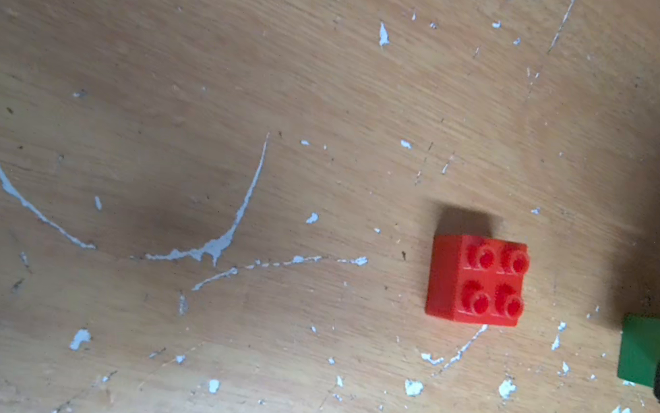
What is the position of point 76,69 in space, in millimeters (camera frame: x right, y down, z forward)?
(-79, -39, 145)

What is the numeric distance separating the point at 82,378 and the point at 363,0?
0.530 feet

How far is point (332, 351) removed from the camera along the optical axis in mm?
173

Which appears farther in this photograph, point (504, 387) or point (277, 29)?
point (504, 387)

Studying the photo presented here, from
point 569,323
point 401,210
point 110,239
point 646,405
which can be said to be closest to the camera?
point 110,239

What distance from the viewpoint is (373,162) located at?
7.25 inches

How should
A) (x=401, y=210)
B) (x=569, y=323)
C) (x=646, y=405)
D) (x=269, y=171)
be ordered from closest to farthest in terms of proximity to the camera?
1. (x=269, y=171)
2. (x=401, y=210)
3. (x=569, y=323)
4. (x=646, y=405)

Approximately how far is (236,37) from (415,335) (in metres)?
0.127

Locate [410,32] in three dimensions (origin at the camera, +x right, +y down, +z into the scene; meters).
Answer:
(0.031, -0.062, 0.193)

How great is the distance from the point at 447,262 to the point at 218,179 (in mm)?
94

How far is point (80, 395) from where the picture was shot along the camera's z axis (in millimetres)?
137

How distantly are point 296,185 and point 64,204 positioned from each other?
0.078m

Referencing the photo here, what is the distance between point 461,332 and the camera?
0.648ft

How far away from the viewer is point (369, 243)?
0.182 metres

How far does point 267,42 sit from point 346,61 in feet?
0.101

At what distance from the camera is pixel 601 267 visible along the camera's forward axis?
23.1 cm

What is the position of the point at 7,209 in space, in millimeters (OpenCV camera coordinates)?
(-98, 1, 134)

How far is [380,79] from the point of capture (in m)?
0.187

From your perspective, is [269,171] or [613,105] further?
[613,105]

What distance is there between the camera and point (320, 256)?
173 millimetres

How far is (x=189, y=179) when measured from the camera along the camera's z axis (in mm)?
156

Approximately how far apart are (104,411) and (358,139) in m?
0.130

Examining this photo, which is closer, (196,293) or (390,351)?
(196,293)
